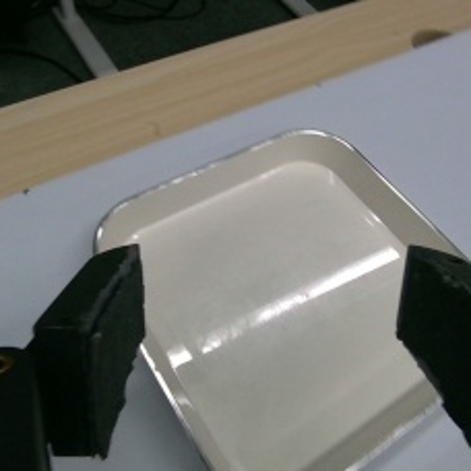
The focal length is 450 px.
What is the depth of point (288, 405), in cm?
20.1
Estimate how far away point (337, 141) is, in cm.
26.7
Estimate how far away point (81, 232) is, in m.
0.242
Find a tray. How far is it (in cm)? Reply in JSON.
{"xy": [273, 234], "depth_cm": 24.9}
